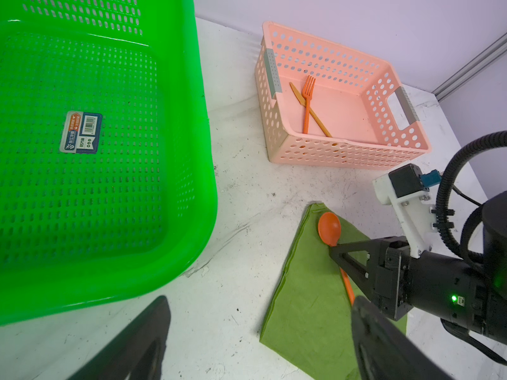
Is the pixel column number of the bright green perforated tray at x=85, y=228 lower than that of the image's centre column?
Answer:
Yes.
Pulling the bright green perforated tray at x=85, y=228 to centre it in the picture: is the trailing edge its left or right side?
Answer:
Left.
